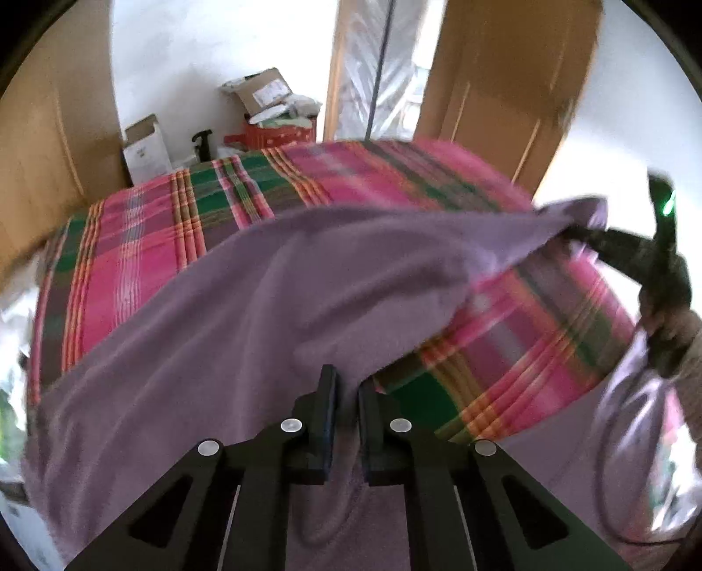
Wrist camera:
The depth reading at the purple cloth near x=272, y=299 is 17 centimeters.
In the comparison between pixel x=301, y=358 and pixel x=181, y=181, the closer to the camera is pixel x=301, y=358.
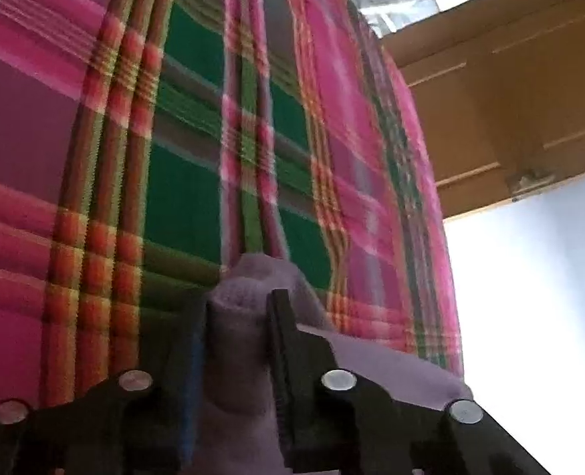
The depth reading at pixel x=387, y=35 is 188 centimeters.
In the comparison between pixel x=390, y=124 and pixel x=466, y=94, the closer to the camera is pixel x=390, y=124.
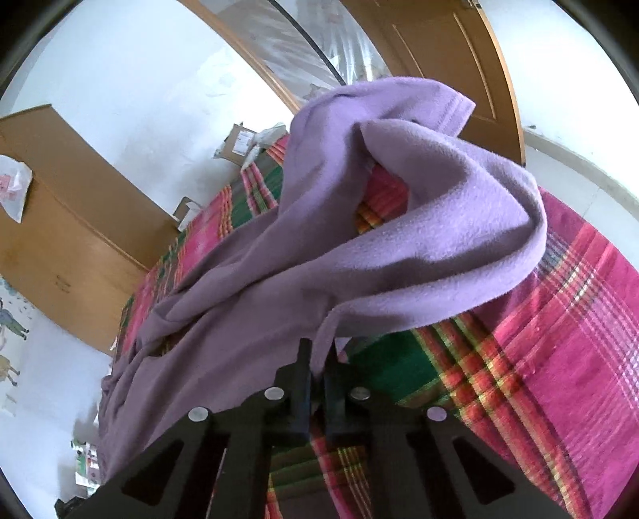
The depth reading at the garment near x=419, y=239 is 9 centimeters.
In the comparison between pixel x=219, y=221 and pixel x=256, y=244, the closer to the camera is pixel x=256, y=244.
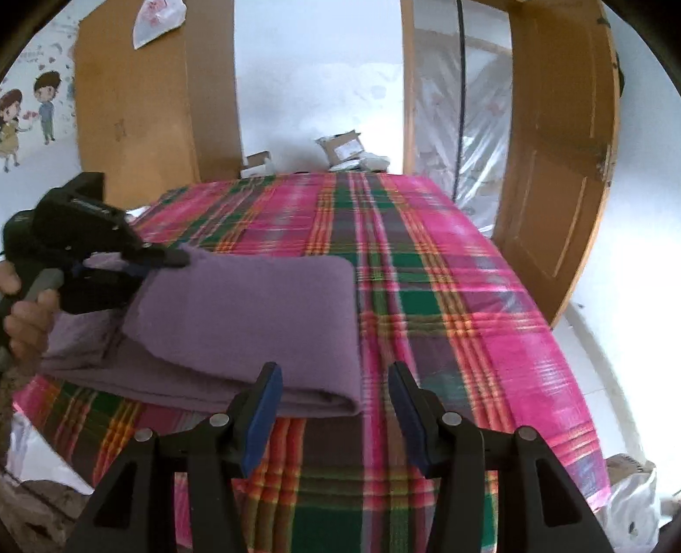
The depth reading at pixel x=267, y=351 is 17 centimeters.
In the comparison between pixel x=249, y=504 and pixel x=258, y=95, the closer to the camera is pixel x=249, y=504.
